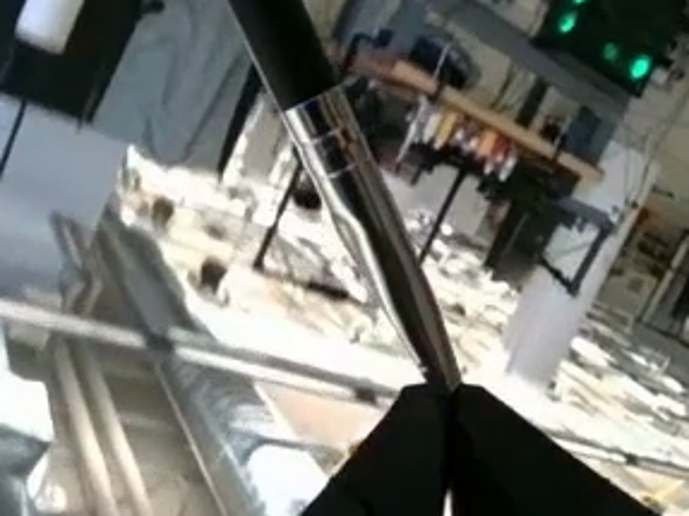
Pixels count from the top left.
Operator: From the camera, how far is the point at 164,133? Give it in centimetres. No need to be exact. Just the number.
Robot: 486
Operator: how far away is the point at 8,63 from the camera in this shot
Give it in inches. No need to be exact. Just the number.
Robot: 132
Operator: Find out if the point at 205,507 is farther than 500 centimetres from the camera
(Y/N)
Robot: N
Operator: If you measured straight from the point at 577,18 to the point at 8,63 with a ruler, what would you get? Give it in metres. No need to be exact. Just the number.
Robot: 2.35
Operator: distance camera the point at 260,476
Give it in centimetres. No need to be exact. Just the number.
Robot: 351
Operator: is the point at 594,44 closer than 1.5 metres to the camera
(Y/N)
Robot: N
